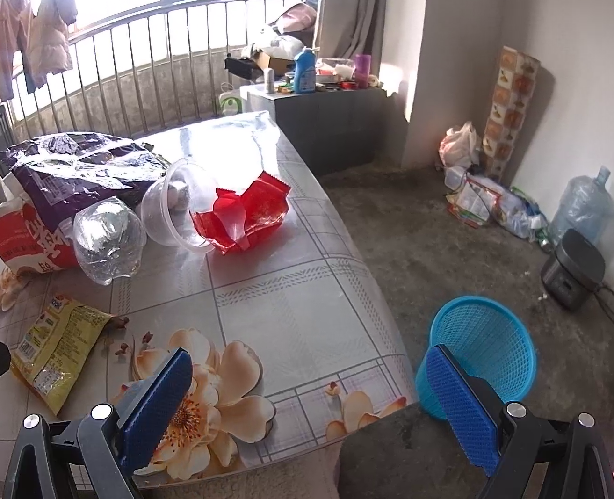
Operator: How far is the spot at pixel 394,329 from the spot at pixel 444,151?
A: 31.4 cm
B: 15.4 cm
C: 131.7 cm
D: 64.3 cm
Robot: C
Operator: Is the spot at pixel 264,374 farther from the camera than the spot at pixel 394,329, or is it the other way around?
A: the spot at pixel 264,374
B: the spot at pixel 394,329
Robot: B
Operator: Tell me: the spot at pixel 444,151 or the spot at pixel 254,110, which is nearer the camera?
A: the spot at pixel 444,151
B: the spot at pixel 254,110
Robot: B
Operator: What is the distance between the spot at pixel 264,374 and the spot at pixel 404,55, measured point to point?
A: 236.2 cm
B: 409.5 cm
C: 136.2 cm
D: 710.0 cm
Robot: C
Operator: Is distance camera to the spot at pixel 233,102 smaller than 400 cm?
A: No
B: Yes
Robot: B
